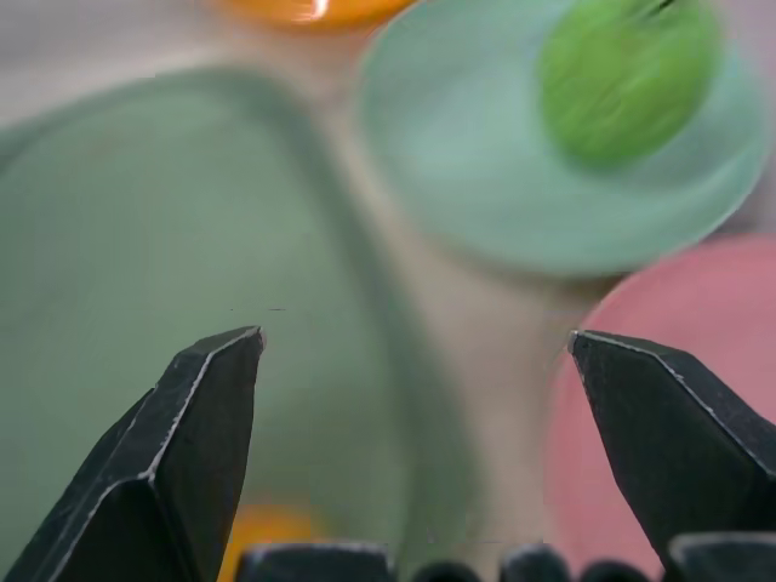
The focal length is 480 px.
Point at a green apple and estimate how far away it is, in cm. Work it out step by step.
Location: (626, 66)
Opposite edges: (541, 82), (711, 82)
Apparent span = 711 - 541 = 170 px
Actual span ≈ 6.7 cm
Distance = focal length · actual span / apparent span = 480 · 6.7 / 170 = 18.9 cm
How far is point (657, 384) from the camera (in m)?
0.075
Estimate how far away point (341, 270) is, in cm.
21.5
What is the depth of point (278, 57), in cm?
27.2
